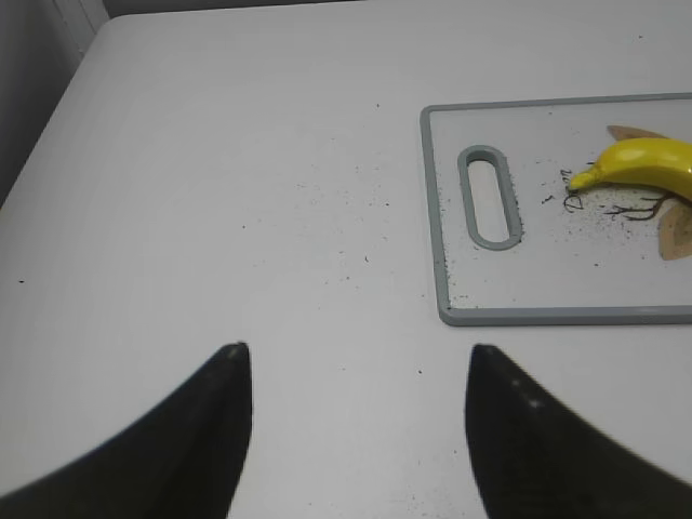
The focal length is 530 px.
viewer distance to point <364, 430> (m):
0.326
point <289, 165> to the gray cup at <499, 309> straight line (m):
No gray cup visible.
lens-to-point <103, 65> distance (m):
0.586
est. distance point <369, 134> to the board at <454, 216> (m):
0.123
